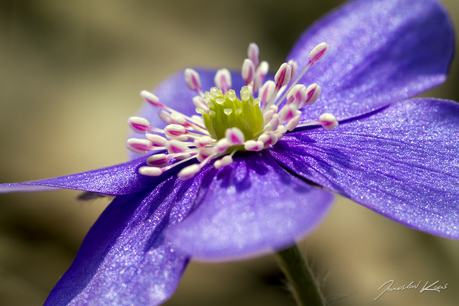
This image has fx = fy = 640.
Can you estimate how long the ring of stamens is in mm? Return JSON.
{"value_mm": 11}

From where this photo was taken, how far away is the pink-tipped anther seen at (150, 171) in mm? Return JSON.
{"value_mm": 32}

Tell me the distance between the pink-tipped anther seen at (150, 171) and the green pistil cluster seen at (232, 113). I need it in mm. Return JSON.
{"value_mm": 6}

